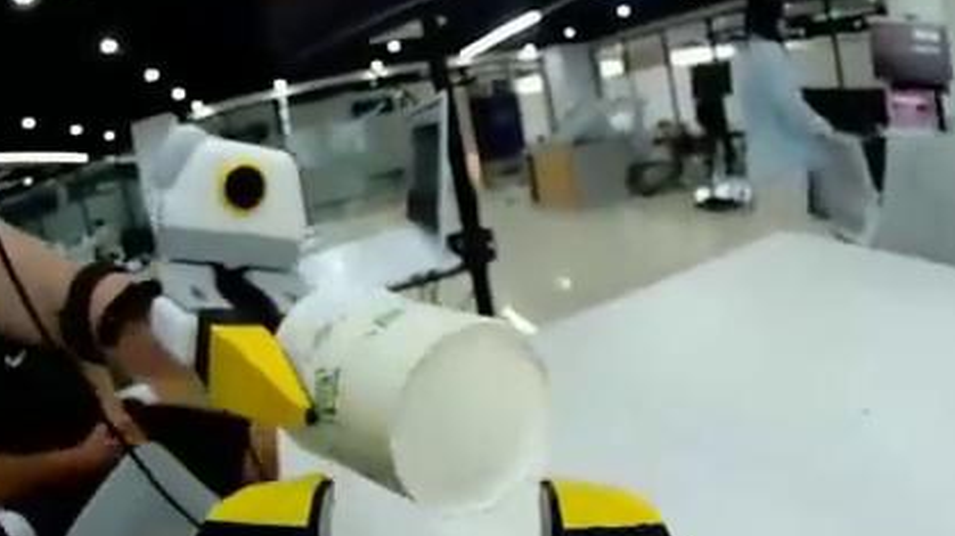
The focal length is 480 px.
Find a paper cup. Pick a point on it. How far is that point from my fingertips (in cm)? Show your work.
Where the fingertips would meet: pixel (467, 466), depth ≈ 12.8 cm
Paper cup: pixel (429, 398), depth ≈ 11.6 cm
Forward = object depth - fingertip depth = 11.6 - 12.8 = -1.2 cm
Right of the fingertips ≈ -1.1 cm
Down from the fingertips ≈ -2.4 cm
Straight-line distance = √(forward² + right² + down²) = √((-1.2)² + (-1.1)² + (-2.4)²) = 2.9 cm
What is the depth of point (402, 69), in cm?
596.6
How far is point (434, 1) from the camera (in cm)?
59.0
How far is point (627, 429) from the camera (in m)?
0.476
